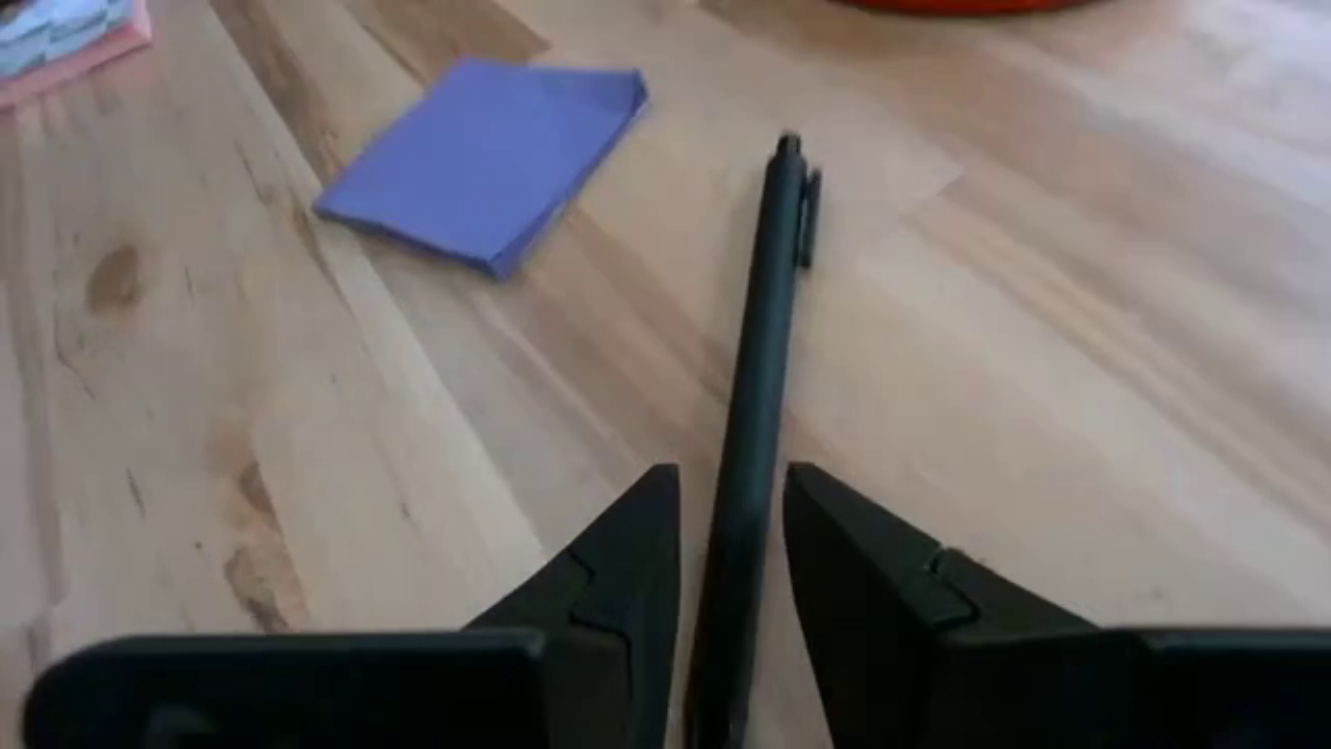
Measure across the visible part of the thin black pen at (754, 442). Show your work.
True size ≈ 1.0 cm
Endpoints: (723, 438), (779, 446)
Size in pixels = sqrt((779 - 723)^2 + (446 - 438)^2) = 57 px
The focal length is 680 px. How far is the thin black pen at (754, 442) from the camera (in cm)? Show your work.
Distance from the camera = focal length * true size / size in pixels = 680 * 1.0 / 57 = 11.9 cm
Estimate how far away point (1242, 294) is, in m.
0.130
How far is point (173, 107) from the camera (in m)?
0.256
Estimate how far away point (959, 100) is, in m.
0.174
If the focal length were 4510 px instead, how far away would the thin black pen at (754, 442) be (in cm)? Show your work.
Distance from the camera = focal length * true size / size in pixels = 4510 * 1.0 / 57 = 79.1 cm
